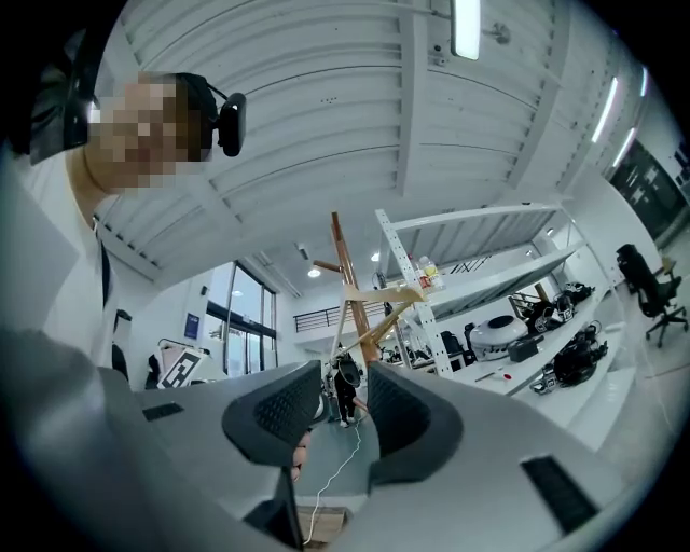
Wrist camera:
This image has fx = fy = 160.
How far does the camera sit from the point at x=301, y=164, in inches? Roughly 51.9 inches from the viewpoint.
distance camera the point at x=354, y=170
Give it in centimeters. The depth is 147.9 centimeters.
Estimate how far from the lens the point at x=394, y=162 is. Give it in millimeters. I'd estimate 1443 millimeters.
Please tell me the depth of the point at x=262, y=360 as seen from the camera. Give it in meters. Roughly 3.961 meters.
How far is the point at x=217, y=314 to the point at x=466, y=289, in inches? Roughly 170.0 inches in a straight line.
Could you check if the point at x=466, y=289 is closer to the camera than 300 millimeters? No
